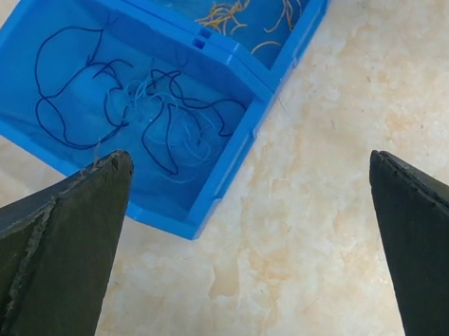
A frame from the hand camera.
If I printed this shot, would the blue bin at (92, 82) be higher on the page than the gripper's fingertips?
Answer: Yes.
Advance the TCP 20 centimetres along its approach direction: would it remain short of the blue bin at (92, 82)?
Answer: Yes
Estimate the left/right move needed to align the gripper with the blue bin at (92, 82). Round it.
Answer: My estimate is 18 centimetres to the left.
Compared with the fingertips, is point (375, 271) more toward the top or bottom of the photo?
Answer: Point (375, 271) is closer to the bottom edge than the fingertips.
